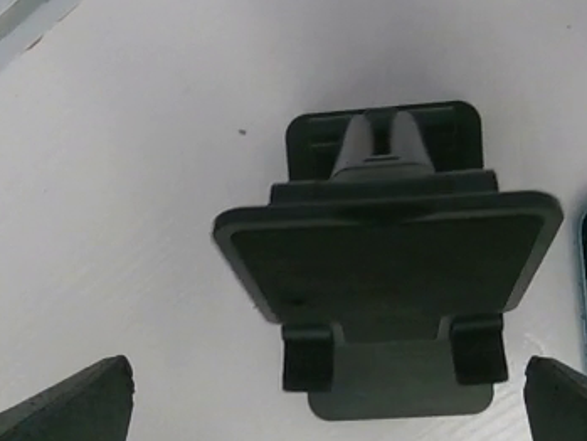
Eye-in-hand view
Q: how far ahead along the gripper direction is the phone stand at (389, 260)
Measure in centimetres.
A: 1.5
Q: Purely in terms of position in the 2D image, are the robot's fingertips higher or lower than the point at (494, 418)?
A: higher
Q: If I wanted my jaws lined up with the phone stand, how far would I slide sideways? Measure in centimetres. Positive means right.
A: 1.3
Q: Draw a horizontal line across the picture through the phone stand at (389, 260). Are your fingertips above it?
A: no
